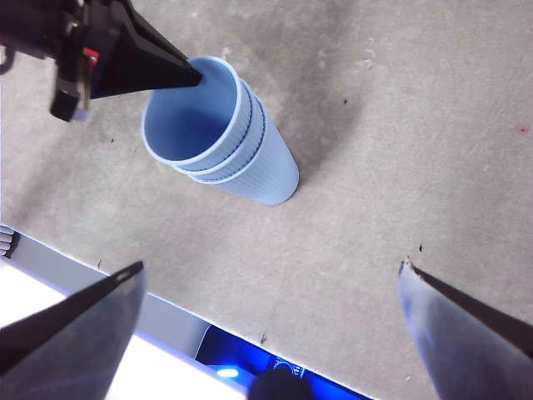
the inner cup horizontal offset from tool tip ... left by 0.065 m
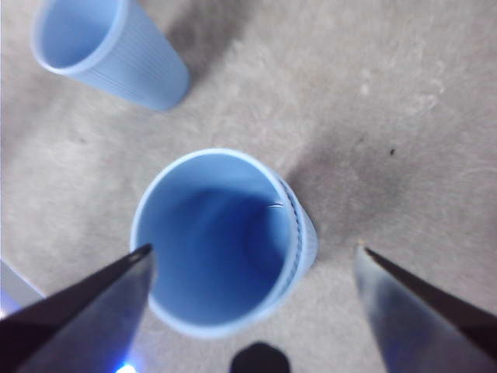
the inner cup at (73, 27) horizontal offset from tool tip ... left by 0.143 m
